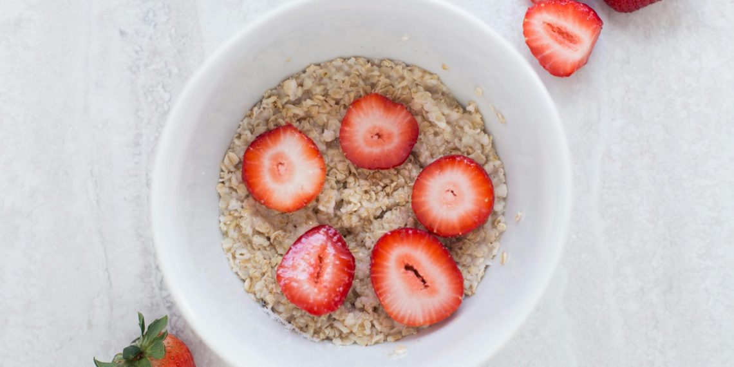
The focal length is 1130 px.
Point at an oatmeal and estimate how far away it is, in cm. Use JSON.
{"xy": [353, 189], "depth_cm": 39.4}
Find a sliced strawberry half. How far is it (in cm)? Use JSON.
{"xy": [415, 277], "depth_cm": 38.2}
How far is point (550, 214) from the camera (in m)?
0.361
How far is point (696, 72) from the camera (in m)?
0.420
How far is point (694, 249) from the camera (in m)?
0.421
